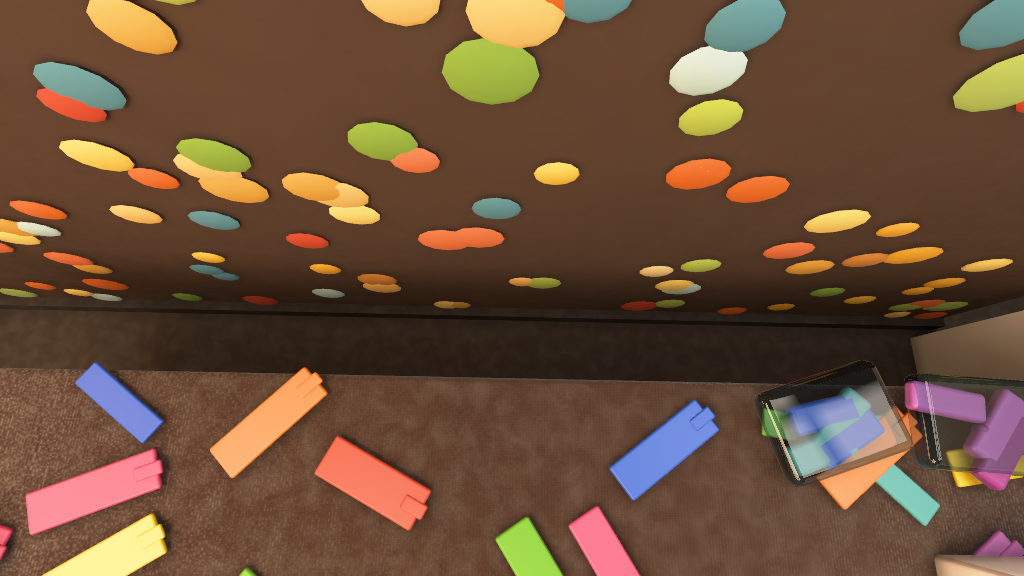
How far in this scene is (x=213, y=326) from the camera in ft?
5.680

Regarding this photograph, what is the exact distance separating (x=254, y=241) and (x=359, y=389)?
47.4cm

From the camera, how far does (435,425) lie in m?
0.934

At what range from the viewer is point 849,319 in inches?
67.97

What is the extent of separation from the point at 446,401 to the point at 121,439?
58.3 cm

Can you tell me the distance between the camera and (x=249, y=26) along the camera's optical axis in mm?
549

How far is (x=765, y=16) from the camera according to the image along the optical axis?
513 millimetres

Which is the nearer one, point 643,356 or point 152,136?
point 152,136

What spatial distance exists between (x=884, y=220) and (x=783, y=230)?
177mm

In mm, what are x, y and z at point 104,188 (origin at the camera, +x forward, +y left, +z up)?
(923, 737, 180)

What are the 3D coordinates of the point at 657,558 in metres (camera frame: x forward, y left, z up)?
(0.880, -0.251, -0.466)

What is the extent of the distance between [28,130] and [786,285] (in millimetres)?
1628

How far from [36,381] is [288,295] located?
2.321 ft

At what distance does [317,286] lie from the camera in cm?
150.7

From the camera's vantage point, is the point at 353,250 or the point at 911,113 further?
the point at 353,250

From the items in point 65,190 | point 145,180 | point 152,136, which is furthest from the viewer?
point 65,190

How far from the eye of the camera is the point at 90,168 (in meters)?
0.853

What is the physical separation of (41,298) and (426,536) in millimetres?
1666

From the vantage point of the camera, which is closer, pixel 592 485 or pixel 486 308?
pixel 592 485

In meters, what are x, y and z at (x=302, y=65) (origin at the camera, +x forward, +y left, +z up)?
(0.606, 0.249, 0.264)

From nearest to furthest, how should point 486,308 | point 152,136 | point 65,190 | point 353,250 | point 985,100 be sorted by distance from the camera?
point 985,100
point 152,136
point 65,190
point 353,250
point 486,308

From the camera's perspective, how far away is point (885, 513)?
35.78 inches

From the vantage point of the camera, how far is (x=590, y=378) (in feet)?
5.611
